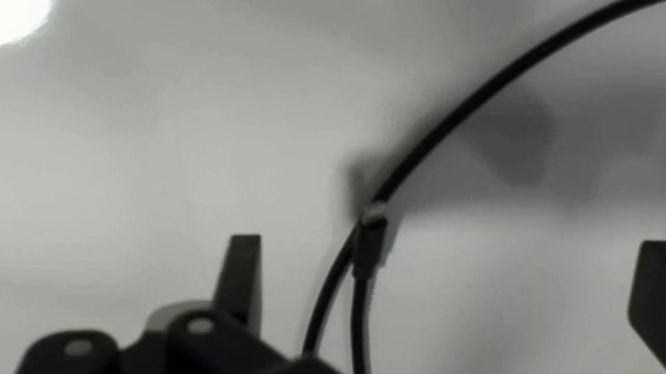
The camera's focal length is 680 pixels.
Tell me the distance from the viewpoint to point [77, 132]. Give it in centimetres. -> about 19.1 cm
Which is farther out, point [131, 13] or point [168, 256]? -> point [168, 256]
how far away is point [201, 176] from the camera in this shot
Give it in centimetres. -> about 19.3 cm
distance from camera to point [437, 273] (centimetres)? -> about 19.8 cm
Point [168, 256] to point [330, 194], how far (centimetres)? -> about 5.4 cm
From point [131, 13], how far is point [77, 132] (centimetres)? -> about 3.9 cm
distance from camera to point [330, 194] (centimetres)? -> about 19.1 cm
